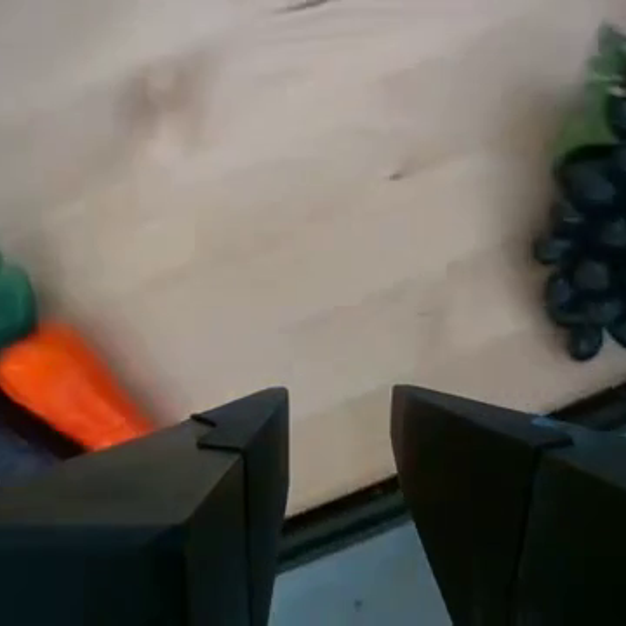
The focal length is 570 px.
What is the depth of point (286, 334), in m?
0.274
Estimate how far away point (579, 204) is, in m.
0.258
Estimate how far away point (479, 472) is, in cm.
7.2
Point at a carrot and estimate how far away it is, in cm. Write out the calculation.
Location: (61, 383)
Opposite edges: (45, 422), (106, 361)
Size in the image = √((106 − 45)² + (422 − 361)²) = 86 px
Physical size ≈ 3.7 cm
Distance = focal length × physical size / size in the image = 570 × 3.7 / 86 = 24.5 cm
